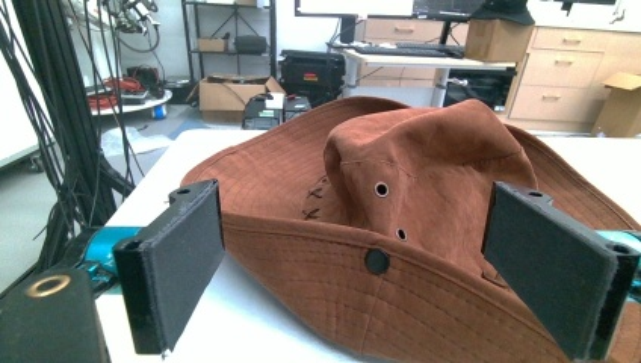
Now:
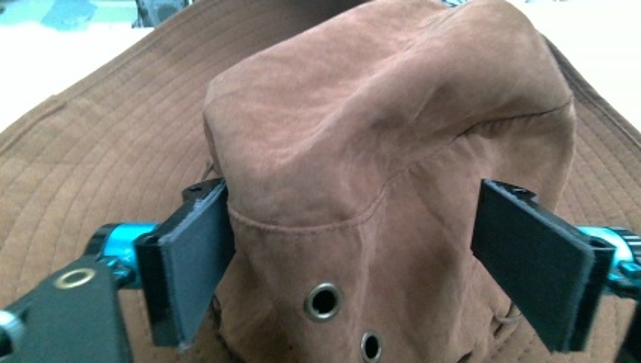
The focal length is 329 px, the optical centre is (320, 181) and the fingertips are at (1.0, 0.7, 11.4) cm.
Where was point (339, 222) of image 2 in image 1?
[390, 162]
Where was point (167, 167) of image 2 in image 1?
[284, 191]
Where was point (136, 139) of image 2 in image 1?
[268, 175]
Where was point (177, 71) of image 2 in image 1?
[294, 146]
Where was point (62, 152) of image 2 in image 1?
[233, 172]
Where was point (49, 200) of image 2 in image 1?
[226, 191]
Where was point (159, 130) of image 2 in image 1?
[281, 174]
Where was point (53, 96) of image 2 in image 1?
[232, 146]
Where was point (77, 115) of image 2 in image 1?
[241, 158]
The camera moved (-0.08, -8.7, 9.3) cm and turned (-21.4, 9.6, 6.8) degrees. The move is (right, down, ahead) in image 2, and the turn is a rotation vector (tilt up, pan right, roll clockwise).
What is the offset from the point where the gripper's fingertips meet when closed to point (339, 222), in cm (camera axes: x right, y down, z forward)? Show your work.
Same point in image 1: (390, 162)
Lens distortion: small
With the camera's turn undone = (390, 162) rotated by (21.4, -9.6, -6.8) degrees = (327, 26)
Disparity in y = 26 - 222 = -196 px
Pixels from centre = 26 - 181 = -155 px
Depth = (focal length * move down - pixels from centre * move ahead) / disparity = (329 * (-8.7) - (-155) * 9.3) / (-196) = (-2862.3 - (-1441.5)) / (-196) = -1420.8 / (-196) = 7.2 cm
Right of the camera = (x - centre x) * depth / focal length = (339 - 320) * 7.2 / 329 = 0.4 cm
Down from the camera = (y - centre y) * depth / focal length = (222 - 181) * 7.2 / 329 = 0.9 cm
Offset = (right, down, depth) - fingertips = (0.4, 0.9, 7.2) - (1.0, 0.7, 11.4) = (-0.6, 0.2, -4.2) cm
Between the fingers? maybe
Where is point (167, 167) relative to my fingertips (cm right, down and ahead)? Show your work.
Same point in image 1: (284, 191)
Lens distortion: small
With the camera's turn undone = (284, 191) rotated by (21.4, -9.6, -6.8) degrees = (216, 70)
Disparity in y = 70 - 167 = -97 px
Pixels from centre = 70 - 181 = -111 px
Depth = (focal length * move down - pixels from centre * move ahead) / disparity = (329 * (-8.7) - (-111) * 9.3) / (-97) = (-2862.3 - (-1032.3)) / (-97) = -1830 / (-97) = 18.9 cm
Right of the camera = (x - centre x) * depth / focal length = (167 - 320) * 18.9 / 329 = -8.8 cm
Down from the camera = (y - centre y) * depth / focal length = (167 - 181) * 18.9 / 329 = -0.8 cm
Offset = (right, down, depth) - fingertips = (-8.8, -0.8, 18.9) - (1.0, 0.7, 11.4) = (-9.8, -1.5, 7.5) cm
Between the fingers? no
